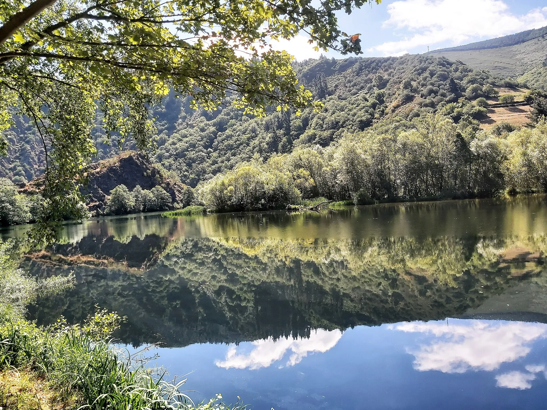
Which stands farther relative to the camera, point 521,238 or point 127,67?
point 521,238

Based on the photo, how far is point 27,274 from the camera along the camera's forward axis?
15.0m

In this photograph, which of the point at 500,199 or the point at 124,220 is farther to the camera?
the point at 124,220

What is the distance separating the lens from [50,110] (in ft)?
22.5

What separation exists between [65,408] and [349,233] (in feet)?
73.9

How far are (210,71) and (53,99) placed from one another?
4.48m

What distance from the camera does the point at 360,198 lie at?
58875mm

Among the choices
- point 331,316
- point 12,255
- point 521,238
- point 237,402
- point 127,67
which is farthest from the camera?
point 12,255

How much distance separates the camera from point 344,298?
11.6m

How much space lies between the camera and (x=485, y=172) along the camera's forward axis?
56.1 metres

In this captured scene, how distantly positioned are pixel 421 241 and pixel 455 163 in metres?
45.5

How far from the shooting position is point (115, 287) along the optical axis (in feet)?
53.5

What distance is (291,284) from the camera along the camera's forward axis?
45.1 ft

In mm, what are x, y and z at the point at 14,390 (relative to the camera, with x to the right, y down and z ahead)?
(-3091, 2218, 3938)

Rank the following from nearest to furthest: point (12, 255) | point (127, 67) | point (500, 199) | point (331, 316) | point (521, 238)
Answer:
point (127, 67), point (331, 316), point (521, 238), point (12, 255), point (500, 199)

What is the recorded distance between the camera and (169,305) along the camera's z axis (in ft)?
41.4

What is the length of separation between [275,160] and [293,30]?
71478 mm

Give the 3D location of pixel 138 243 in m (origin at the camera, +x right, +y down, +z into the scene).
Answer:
(-13.23, 3.73, 32.31)

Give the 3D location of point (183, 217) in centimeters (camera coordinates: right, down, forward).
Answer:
(-1929, 279, 7100)

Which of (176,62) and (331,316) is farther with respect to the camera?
(331,316)

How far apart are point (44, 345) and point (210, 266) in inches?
524

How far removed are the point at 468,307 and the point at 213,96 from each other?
31.3ft

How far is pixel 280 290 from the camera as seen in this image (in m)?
13.2
